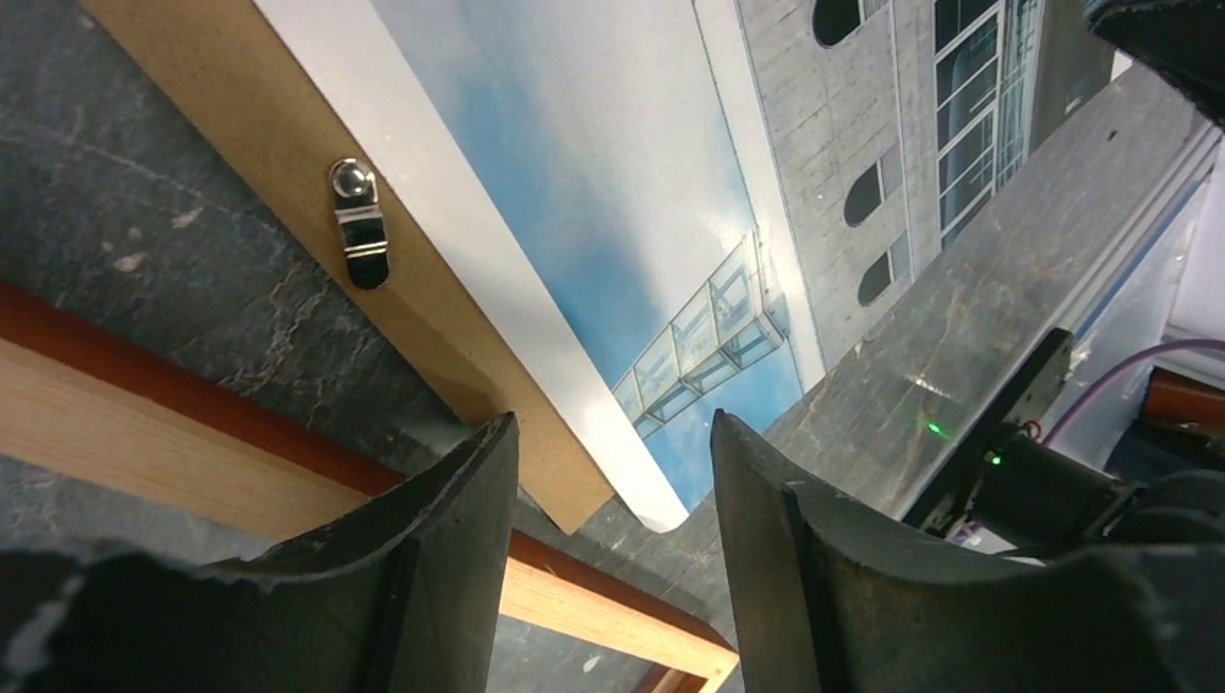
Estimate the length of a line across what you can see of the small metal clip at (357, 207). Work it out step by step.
Physical size ≈ 2.3 cm
Endpoints: (347, 159), (374, 288)
Apparent size = √((374 − 347)² + (288 − 159)²) = 132 px
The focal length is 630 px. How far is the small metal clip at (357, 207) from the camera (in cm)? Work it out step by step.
Depth = focal length × physical size / apparent size = 630 × 2.3 / 132 = 11.0 cm
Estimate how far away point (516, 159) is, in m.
0.124
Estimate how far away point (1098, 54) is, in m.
0.259
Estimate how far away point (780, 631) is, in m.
0.088
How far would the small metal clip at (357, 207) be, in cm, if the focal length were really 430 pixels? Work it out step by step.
Depth = focal length × physical size / apparent size = 430 × 2.3 / 132 = 7.5 cm
